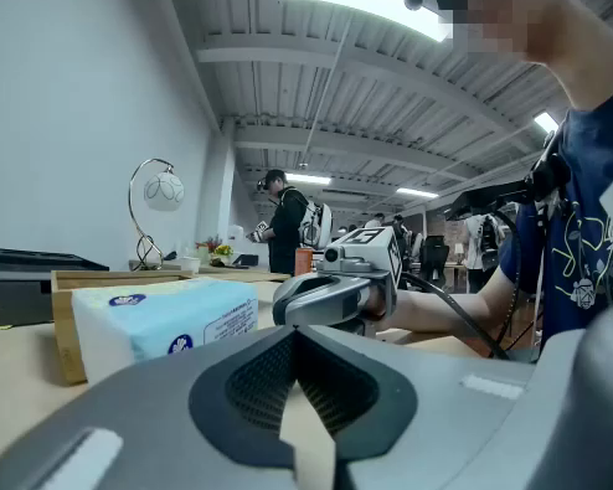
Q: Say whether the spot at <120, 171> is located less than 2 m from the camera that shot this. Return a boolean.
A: True
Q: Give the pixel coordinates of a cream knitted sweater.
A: Not in this picture.
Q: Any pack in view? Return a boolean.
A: True
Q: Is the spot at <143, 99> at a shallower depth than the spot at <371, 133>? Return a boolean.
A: True
